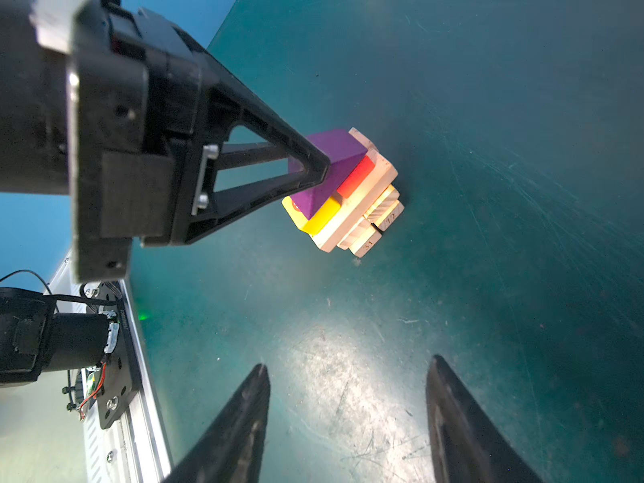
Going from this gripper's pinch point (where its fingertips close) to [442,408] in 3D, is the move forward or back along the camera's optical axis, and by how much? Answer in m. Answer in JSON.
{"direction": "back", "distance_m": 0.017}

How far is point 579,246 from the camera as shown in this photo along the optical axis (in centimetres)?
14.8

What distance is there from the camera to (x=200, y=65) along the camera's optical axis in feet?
0.257

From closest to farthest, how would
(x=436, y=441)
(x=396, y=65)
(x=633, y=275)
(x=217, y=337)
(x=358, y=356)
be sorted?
1. (x=436, y=441)
2. (x=633, y=275)
3. (x=358, y=356)
4. (x=396, y=65)
5. (x=217, y=337)

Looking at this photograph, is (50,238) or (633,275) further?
(50,238)

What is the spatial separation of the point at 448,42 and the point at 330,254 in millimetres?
204

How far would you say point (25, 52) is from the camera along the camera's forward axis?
0.197 feet

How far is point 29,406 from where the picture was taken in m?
0.489

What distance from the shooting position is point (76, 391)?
405 millimetres

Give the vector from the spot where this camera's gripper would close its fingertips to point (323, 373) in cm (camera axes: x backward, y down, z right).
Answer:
(-12.1, 5.2, -0.2)

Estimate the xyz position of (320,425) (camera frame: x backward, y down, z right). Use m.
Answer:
(-0.211, 0.127, 0.000)

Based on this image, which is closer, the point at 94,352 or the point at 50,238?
the point at 94,352

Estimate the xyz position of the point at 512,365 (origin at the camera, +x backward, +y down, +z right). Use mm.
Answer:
(-155, 66, 110)

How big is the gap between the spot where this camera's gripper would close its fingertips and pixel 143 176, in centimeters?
8.4

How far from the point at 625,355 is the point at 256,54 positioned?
47.9cm

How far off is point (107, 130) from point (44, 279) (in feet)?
2.508

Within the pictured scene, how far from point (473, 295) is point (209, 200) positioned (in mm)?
163

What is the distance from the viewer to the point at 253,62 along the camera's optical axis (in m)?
0.392

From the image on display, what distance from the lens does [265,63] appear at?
1.221 feet

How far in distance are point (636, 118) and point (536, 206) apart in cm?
7.0

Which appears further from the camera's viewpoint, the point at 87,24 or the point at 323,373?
the point at 323,373

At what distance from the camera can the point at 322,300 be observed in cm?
23.4

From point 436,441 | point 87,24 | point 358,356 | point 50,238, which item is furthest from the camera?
point 50,238

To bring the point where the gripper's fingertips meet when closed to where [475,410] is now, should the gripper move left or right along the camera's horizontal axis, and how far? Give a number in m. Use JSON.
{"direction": "right", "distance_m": 0.036}

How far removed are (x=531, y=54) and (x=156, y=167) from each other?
0.253 m

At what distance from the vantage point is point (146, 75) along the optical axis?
0.225ft

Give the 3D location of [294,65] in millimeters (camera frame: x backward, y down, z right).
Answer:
(-336, -213, -35)
